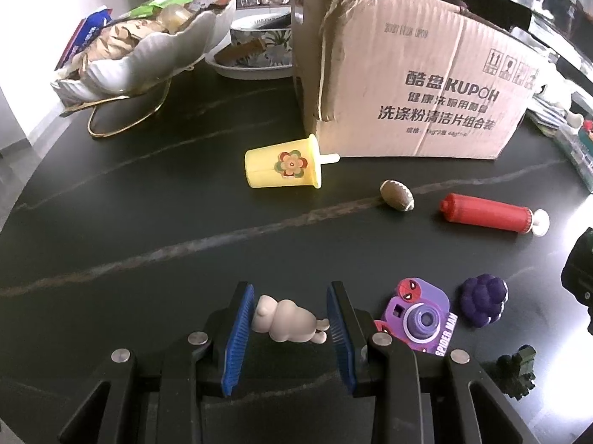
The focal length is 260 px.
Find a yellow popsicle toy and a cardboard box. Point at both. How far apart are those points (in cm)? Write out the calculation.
Yellow popsicle toy: pixel (294, 163), depth ≈ 19.0 cm
Cardboard box: pixel (396, 72), depth ≈ 15.8 cm
Gap in the image plane ≈ 9.9 cm
Depth gap = 19.0 - 15.8 = 3.2 cm
Total distance = √(gap in the image plane² + depth gap²) = √(9.9² + 3.2²) = 10.4 cm
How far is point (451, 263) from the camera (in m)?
0.173
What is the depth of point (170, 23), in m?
0.226
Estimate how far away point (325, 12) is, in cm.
12.3
